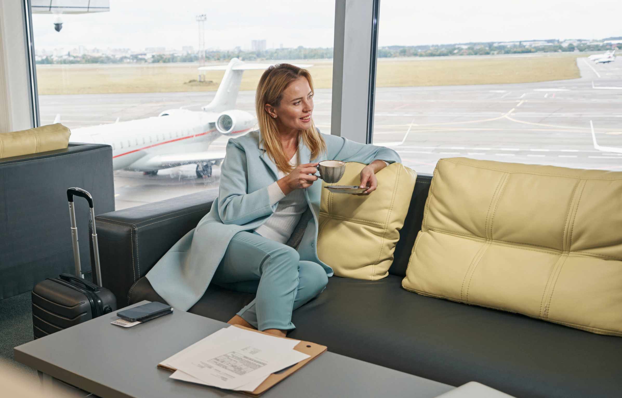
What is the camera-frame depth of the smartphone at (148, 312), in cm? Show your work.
Edge pixels: (121, 318), (169, 305)
Real span parallel to the image plane ≈ 14.1 cm
Span in pixels = √((169 − 121)² + (318 − 305)²) = 50 px
Focal length ≈ 540 px
Depth = focal length × real span / span in pixels = 540 × 14.1 / 50 = 152.3 cm
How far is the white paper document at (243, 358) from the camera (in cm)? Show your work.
Edge pixels: (159, 364), (309, 355)
Real span parallel to the image plane ≈ 35.1 cm
Span in pixels = √((309 − 159)² + (364 − 355)²) = 150 px
Depth = focal length × real span / span in pixels = 540 × 35.1 / 150 = 126.4 cm
